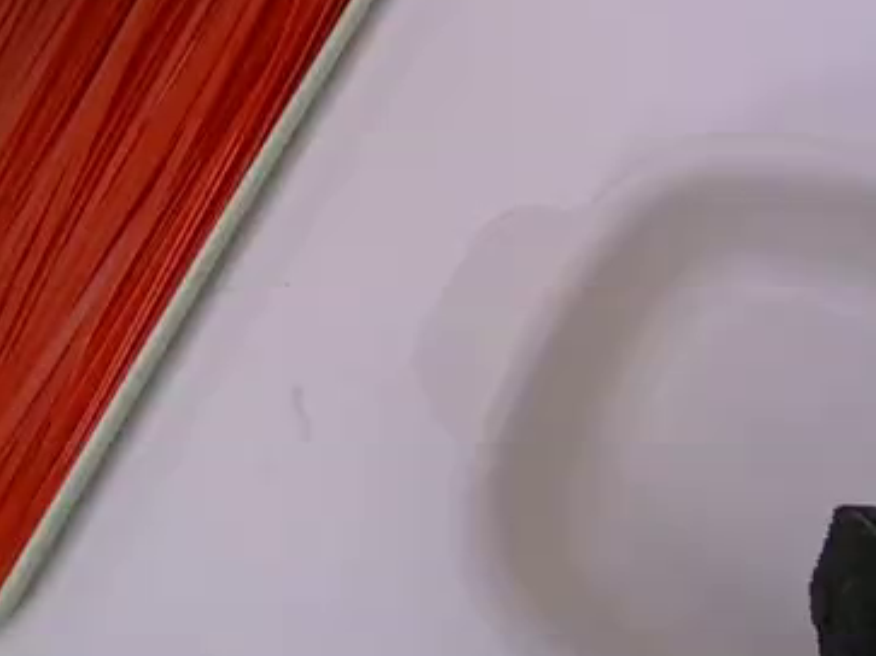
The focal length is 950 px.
With the gripper as reference, the smooth shallow white dish located at column 746, row 353 sits to the right.
In the gripper's forward direction, the gap from the tips to the smooth shallow white dish located at column 746, row 353 measures 14.3 centimeters.
